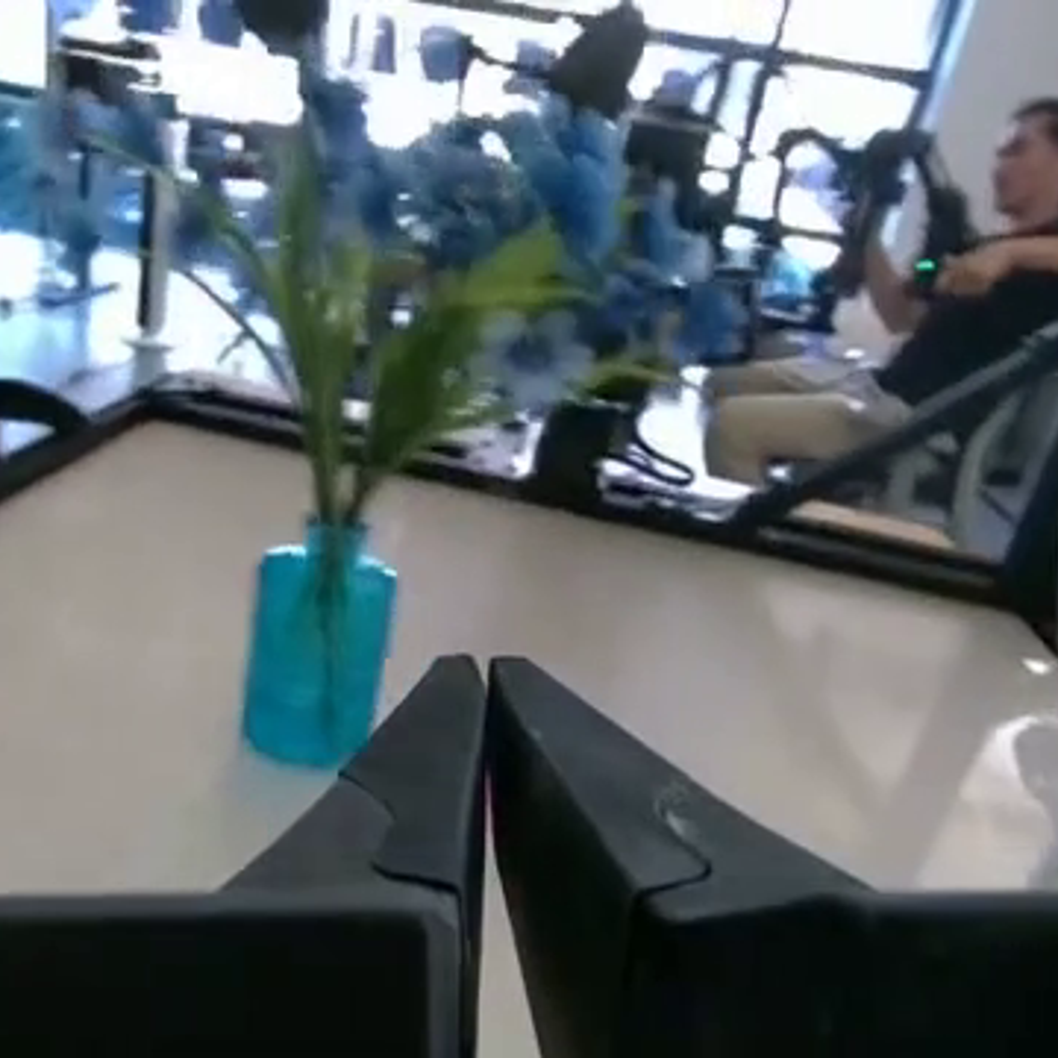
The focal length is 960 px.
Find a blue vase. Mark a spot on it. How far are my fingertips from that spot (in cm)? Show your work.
Where the fingertips would meet: pixel (482, 703), depth ≈ 11.0 cm
Blue vase: pixel (318, 648), depth ≈ 42.0 cm
Ahead = object depth − fingertip depth = 42.0 − 11.0 = 31.0 cm
Right of the fingertips ≈ -4.3 cm
Down from the fingertips ≈ 3.0 cm
Total distance = √(ahead² + right² + down²) = √(31.0² + (-4.3)² + 3.0²) = 31.4 cm
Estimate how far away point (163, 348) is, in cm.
397.1
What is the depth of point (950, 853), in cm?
45.2
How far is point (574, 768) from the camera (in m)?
0.077
